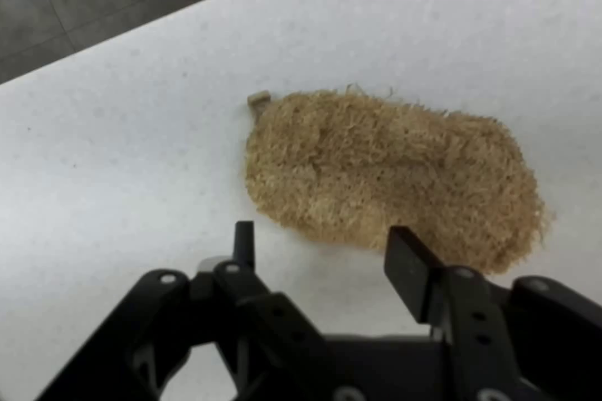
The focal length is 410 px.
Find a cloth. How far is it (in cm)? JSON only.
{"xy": [380, 172], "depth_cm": 18.0}
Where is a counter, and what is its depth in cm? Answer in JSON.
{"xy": [113, 150], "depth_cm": 20.8}
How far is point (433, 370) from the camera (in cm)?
8.7
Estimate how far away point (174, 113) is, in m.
0.195
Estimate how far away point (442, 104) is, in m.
0.177
